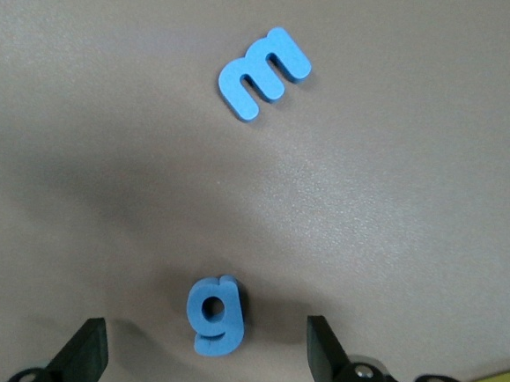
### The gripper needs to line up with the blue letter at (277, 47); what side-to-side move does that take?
0.031 metres right

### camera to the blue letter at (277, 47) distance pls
roughly 0.141 metres

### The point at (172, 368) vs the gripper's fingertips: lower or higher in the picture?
lower

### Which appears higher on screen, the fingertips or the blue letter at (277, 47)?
the blue letter at (277, 47)

